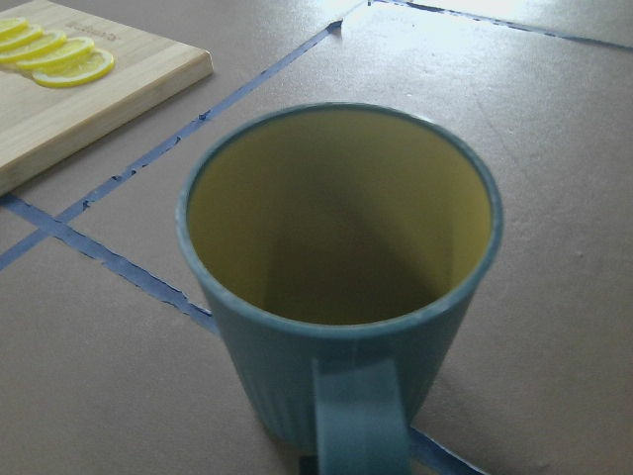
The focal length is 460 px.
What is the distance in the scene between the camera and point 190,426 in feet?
0.580

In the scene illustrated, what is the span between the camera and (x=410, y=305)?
0.173m

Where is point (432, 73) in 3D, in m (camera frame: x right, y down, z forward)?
(0.092, -0.132, 0.365)

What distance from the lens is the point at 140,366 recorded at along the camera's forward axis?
19.5 centimetres

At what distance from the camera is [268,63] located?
1.259 feet

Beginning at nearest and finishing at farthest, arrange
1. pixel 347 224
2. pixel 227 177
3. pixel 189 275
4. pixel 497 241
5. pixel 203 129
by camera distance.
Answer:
pixel 497 241
pixel 227 177
pixel 347 224
pixel 189 275
pixel 203 129

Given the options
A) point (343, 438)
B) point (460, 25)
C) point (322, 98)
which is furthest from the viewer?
point (460, 25)

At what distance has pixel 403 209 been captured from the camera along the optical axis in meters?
0.153

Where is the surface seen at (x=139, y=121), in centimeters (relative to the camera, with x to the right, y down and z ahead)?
(-12.6, -8.5, 32.7)

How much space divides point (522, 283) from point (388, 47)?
0.859 ft

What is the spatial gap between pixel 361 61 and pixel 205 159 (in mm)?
293

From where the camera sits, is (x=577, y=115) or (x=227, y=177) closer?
(x=227, y=177)

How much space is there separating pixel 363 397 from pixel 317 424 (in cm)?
1.0

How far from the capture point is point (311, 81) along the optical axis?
361 millimetres

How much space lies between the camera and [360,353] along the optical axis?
0.097 metres

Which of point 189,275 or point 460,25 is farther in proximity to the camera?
point 460,25

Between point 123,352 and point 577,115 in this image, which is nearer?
point 123,352

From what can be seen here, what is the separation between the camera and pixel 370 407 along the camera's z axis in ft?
0.293

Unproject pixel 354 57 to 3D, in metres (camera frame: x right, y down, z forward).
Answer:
(0.032, -0.153, 0.387)

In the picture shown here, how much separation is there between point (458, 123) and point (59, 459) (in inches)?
11.47

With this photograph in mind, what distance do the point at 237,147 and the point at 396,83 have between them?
252 mm

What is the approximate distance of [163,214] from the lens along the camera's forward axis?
0.260 meters

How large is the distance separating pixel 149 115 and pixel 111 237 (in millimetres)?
123
